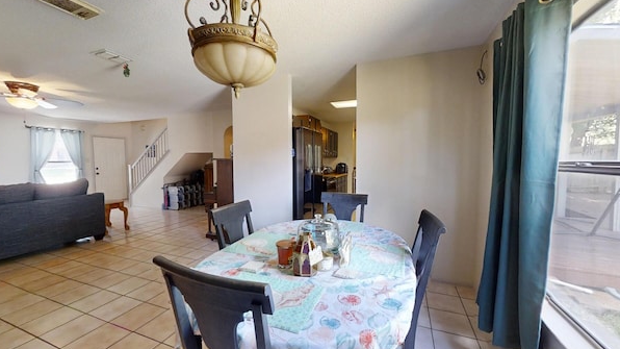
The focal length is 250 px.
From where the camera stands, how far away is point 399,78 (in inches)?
103

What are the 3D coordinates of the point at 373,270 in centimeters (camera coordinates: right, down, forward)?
(30, 46, 117)

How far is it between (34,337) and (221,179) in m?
2.45

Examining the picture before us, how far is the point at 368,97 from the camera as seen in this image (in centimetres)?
274

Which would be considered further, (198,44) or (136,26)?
(136,26)

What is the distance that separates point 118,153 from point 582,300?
9443 millimetres

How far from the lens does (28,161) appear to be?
5.79 metres

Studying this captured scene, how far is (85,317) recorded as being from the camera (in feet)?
6.44

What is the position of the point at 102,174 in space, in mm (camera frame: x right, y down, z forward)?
(-6064, 3, 7022)

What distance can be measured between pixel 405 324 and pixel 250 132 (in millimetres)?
2940

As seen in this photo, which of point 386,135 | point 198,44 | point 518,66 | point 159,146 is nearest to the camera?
point 198,44

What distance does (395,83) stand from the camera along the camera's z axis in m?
2.63

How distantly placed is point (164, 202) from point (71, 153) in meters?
3.02

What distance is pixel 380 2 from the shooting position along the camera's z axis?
1.68 meters

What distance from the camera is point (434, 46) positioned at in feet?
7.73

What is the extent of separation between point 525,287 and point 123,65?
400 centimetres

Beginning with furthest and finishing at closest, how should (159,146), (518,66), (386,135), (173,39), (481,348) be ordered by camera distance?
(159,146)
(386,135)
(173,39)
(481,348)
(518,66)

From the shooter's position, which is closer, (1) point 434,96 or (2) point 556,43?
(2) point 556,43

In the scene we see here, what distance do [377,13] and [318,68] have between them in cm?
118

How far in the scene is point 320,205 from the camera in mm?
5926

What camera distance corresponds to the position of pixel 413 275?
44.9 inches

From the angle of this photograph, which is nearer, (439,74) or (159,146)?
(439,74)

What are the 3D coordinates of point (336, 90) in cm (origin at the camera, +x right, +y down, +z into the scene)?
(40, -129, 378)
